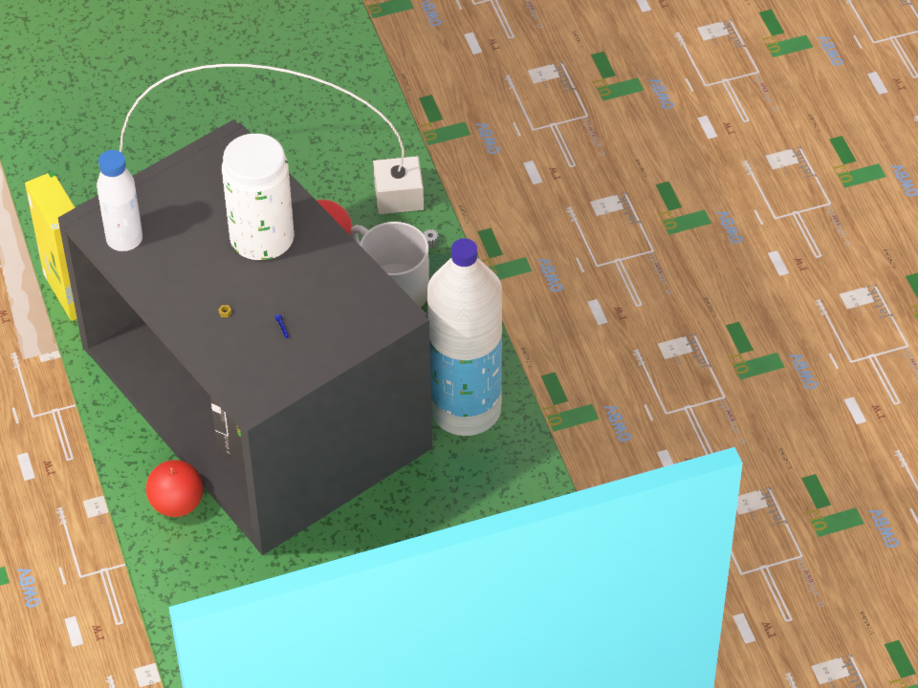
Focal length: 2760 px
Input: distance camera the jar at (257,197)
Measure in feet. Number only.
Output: 10.3
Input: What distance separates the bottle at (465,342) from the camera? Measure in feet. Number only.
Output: 10.7
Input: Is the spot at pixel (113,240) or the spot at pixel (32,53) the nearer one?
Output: spot at pixel (113,240)
